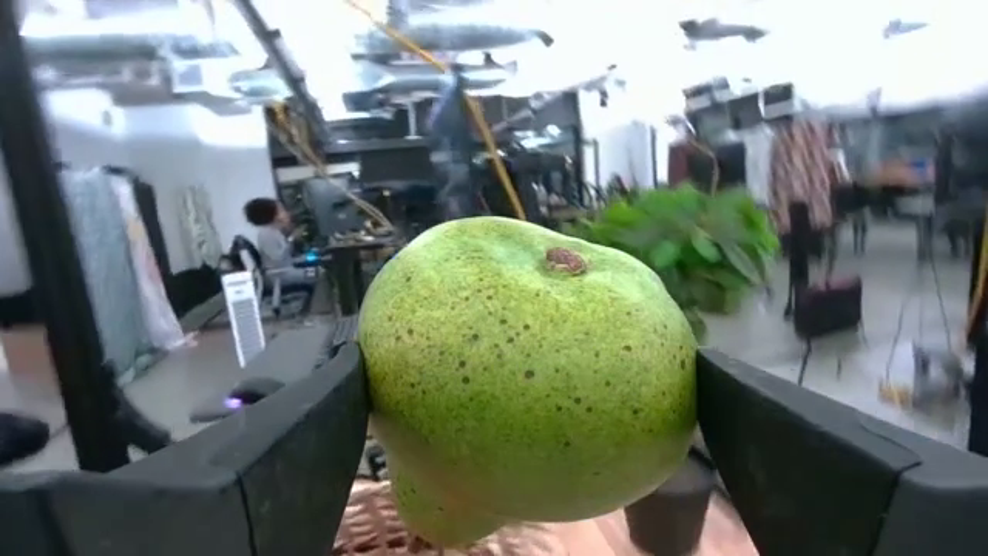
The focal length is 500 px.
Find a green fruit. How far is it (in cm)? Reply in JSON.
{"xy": [530, 345], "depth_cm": 8.9}
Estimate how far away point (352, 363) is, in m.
0.10
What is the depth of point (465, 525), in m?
0.11
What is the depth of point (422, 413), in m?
0.09
